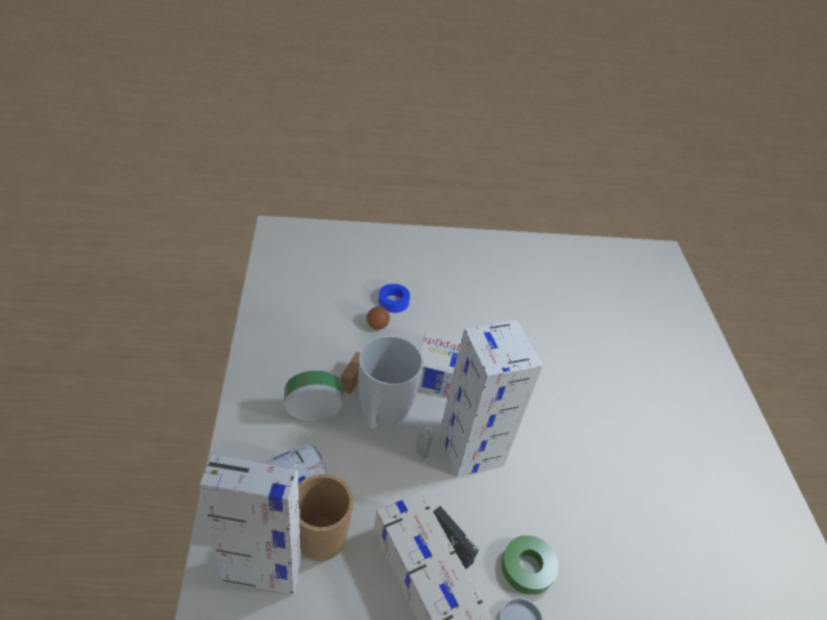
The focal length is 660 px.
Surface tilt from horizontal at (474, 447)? 90 degrees
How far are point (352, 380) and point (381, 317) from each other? 14 centimetres
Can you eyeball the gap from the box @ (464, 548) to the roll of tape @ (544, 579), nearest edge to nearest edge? 4 centimetres
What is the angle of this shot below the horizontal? 45 degrees
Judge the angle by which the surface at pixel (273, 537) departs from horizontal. 90 degrees
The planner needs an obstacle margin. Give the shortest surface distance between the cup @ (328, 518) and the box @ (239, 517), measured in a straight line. 1 centimetre
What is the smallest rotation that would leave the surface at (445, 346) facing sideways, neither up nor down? 90 degrees
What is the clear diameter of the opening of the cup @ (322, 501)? 7 centimetres
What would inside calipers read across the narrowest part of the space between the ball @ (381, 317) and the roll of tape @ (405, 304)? 2 centimetres
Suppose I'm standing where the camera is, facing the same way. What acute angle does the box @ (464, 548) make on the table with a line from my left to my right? 51 degrees
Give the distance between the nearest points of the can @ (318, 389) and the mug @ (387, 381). 2 centimetres
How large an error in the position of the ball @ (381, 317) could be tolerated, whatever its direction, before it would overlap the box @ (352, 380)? 7 centimetres
